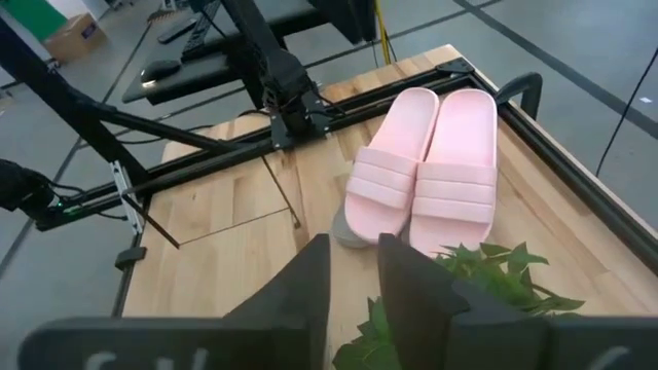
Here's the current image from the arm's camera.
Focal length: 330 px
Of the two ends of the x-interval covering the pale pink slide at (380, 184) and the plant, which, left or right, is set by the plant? right
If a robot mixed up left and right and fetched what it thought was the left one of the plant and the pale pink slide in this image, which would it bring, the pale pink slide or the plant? the plant
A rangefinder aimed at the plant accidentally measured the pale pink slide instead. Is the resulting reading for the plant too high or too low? too high
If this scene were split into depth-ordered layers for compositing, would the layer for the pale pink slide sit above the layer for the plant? no
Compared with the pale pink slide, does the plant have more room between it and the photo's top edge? yes
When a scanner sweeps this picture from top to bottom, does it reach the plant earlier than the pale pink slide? no
